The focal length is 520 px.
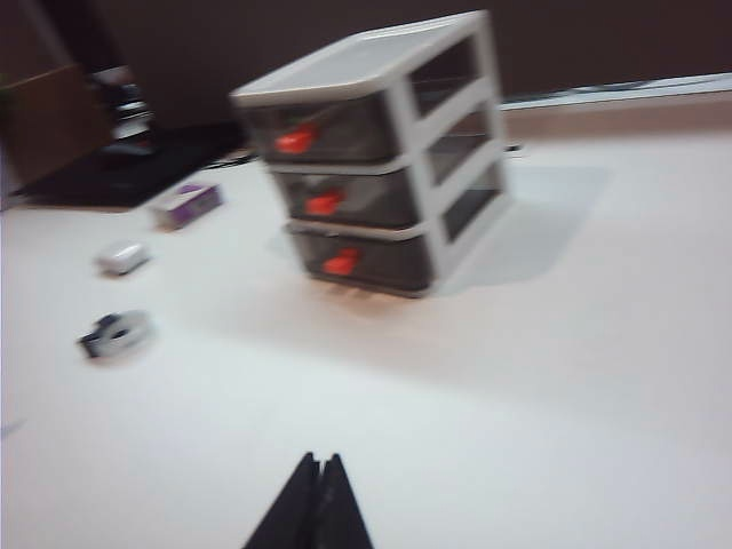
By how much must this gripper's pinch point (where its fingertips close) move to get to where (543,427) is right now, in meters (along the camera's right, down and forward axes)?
(0.096, 0.042, 0.170)

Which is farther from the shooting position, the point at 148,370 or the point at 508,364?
the point at 148,370

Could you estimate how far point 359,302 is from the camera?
1.320 ft

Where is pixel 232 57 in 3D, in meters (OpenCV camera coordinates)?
(-0.227, -0.349, 0.849)

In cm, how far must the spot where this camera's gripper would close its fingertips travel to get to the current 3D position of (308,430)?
22.0

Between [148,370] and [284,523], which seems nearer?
[284,523]

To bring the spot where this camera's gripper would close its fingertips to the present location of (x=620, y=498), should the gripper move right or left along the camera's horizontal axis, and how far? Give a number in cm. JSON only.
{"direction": "right", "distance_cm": 11.6}

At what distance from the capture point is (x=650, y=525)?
214 millimetres

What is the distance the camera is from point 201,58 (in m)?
0.884

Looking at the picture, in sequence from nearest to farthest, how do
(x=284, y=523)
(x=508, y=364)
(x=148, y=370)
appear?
(x=284, y=523), (x=508, y=364), (x=148, y=370)

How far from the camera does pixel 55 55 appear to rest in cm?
117.4

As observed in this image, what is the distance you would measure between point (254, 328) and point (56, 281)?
32.1 centimetres

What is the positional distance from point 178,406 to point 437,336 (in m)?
0.181

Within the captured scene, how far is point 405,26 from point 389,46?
0.070m

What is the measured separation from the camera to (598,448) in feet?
0.815

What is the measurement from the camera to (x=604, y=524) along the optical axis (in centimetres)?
21.9

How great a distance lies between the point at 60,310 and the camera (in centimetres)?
52.4

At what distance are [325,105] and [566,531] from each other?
0.875ft

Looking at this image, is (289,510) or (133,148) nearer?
(289,510)

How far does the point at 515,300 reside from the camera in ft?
1.170

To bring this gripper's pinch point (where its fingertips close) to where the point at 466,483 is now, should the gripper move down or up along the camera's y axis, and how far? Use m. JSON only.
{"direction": "down", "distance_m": 0.064}

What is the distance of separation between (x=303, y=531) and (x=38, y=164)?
117.3cm

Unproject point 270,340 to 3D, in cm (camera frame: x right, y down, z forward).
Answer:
(-7.7, 5.1, 39.2)

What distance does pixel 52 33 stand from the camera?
1165 mm

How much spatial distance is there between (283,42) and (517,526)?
745 mm

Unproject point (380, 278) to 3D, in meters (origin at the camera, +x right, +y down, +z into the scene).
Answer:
(0.006, 0.004, 0.396)

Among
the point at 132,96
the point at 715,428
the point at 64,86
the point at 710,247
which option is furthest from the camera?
the point at 132,96
